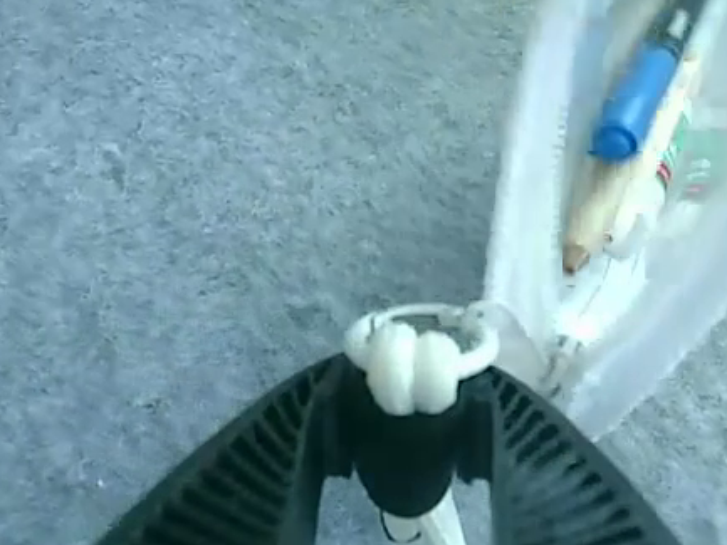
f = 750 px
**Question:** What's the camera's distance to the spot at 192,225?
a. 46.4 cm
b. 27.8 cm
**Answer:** b

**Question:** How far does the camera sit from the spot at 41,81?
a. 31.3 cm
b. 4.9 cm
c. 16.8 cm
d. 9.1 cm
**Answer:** a

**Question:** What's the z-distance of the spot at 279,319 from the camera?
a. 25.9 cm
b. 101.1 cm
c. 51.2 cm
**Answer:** a

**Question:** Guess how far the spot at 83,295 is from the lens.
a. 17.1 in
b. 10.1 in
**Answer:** b

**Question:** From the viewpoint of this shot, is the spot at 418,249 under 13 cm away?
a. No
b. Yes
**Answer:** a

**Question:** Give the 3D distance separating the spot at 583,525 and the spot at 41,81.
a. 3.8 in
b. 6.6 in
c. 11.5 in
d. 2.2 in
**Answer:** c

